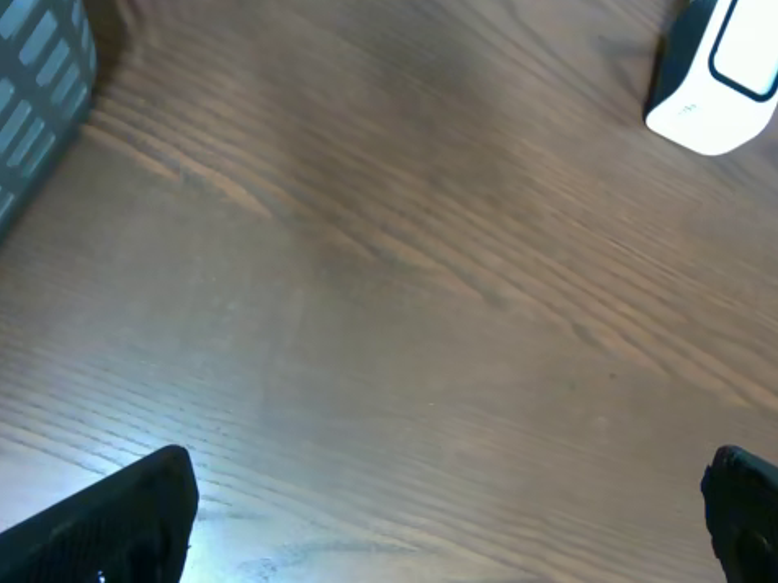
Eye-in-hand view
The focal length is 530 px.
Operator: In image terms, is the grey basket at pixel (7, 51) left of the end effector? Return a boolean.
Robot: true
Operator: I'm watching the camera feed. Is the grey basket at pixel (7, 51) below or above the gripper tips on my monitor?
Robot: above
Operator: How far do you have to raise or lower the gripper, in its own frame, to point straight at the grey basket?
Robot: 0.066 metres up
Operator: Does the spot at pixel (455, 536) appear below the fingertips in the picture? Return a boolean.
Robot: true
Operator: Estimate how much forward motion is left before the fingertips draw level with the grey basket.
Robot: 0.149 metres
